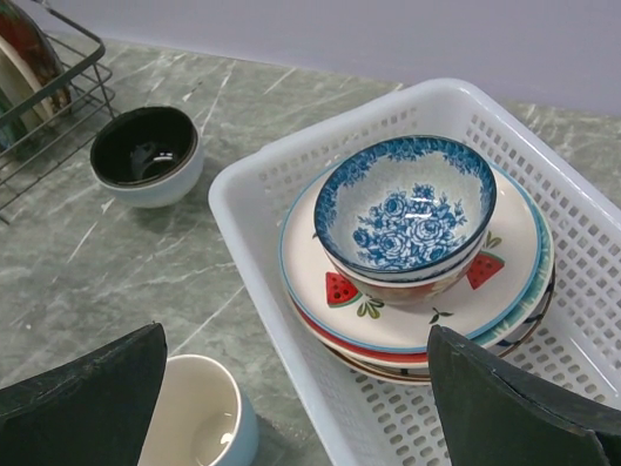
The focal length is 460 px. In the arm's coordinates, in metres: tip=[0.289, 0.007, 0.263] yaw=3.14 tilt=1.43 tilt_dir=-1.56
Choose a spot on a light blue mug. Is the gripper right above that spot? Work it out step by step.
Light blue mug: at (201, 440)
Where the gripper would land: (333, 441)
Offset right in the image ≈ -0.117 m
Offset up in the image ≈ 0.024 m
Image right, in the arm's axes = (cos(yaw), sin(yaw)) = (cos(3.14), sin(3.14)) = (-1.000, 0.002)
Image up, in the arm's axes = (-sin(yaw), cos(yaw)) = (-0.002, -1.000)
Move = offset right × image right + offset up × image up = -0.117 × (-1.000, 0.002) + 0.024 × (-0.002, -1.000) = (0.117, -0.024) m
Goal = tip + move = (0.289, 0.007) + (0.117, -0.024) = (0.406, -0.017) m
Length of the move = √(0.117² + (-0.024)²) = 0.119 m
Lined up (within 0.02 m)? 0.119 ≥ 0.02, so no
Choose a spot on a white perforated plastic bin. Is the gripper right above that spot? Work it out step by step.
White perforated plastic bin: at (605, 340)
Where the gripper would land: (333, 441)
Offset right in the image ≈ 0.212 m
Offset up in the image ≈ 0.088 m
Image right, in the arm's axes = (cos(yaw), sin(yaw)) = (cos(3.14), sin(3.14)) = (-1.000, 0.002)
Image up, in the arm's axes = (-sin(yaw), cos(yaw)) = (-0.002, -1.000)
Move = offset right × image right + offset up × image up = 0.212 × (-1.000, 0.002) + 0.088 × (-0.002, -1.000) = (-0.212, -0.088) m
Goal = tip + move = (0.289, 0.007) + (-0.212, -0.088) = (0.077, -0.081) m
Length of the move = √((-0.212)² + (-0.088)²) = 0.230 m
Lined up (within 0.02 m)? 0.230 ≥ 0.02, so no
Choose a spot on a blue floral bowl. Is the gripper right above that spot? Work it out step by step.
Blue floral bowl: at (404, 208)
Where the gripper would land: (333, 441)
Offset right in the image ≈ 0.059 m
Offset up in the image ≈ 0.170 m
Image right, in the arm's axes = (cos(yaw), sin(yaw)) = (cos(3.14), sin(3.14)) = (-1.000, 0.002)
Image up, in the arm's axes = (-sin(yaw), cos(yaw)) = (-0.002, -1.000)
Move = offset right × image right + offset up × image up = 0.059 × (-1.000, 0.002) + 0.170 × (-0.002, -1.000) = (-0.059, -0.170) m
Goal = tip + move = (0.289, 0.007) + (-0.059, -0.170) = (0.230, -0.163) m
Length of the move = √((-0.059)² + (-0.170)²) = 0.180 m
Lined up (within 0.02 m)? 0.180 ≥ 0.02, so no
